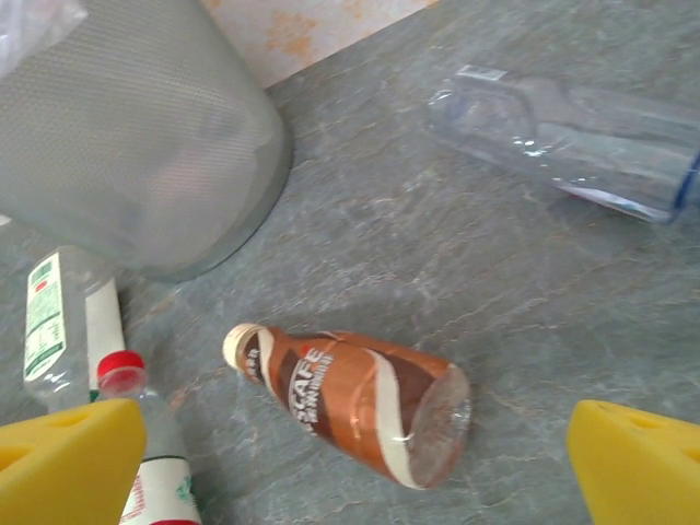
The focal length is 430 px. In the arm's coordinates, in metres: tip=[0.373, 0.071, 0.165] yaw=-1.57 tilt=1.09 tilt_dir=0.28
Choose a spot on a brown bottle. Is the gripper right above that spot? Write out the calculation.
Brown bottle: pixel (356, 406)
Going straight down, the gripper lands at: (501, 478)
Error right in the image ~ -0.046 m
Error up in the image ~ 0.026 m
Image right, in the arm's axes = (cos(yaw), sin(yaw)) = (cos(-1.57), sin(-1.57)) = (0.001, -1.000)
Image up, in the arm's axes = (-sin(yaw), cos(yaw)) = (1.000, 0.001)
Move = error right * image right + error up * image up = -0.046 * (0.001, -1.000) + 0.026 * (1.000, 0.001) = (0.026, 0.046) m
Goal = tip + move = (0.373, 0.071) + (0.026, 0.046) = (0.399, 0.117) m
Distance to move = sqrt(0.026**2 + 0.046**2) = 0.053 m
Lined up (within 0.02 m)? 0.053 >= 0.02, so no
